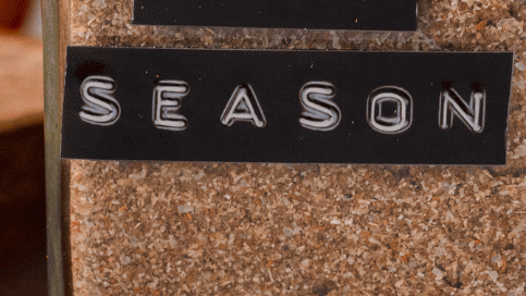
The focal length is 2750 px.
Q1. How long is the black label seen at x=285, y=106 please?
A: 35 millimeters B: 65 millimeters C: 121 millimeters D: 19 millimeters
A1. A: 35 millimeters

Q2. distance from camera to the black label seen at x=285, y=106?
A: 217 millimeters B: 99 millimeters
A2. A: 217 millimeters

